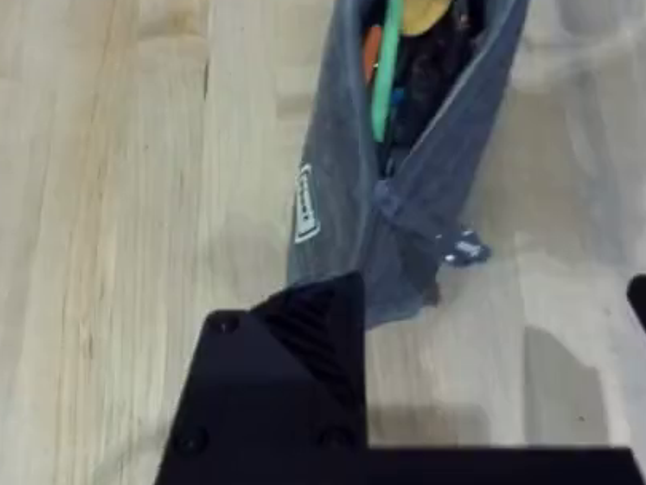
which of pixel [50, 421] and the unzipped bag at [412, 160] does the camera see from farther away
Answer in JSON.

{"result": "pixel [50, 421]"}

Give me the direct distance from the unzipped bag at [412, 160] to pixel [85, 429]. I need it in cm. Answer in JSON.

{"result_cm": 21.5}

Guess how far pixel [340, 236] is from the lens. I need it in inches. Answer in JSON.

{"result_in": 10.5}

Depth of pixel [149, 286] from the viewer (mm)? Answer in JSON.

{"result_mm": 332}

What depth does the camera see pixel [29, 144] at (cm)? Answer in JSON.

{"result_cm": 36.6}

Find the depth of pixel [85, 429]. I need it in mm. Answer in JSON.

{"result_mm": 307}

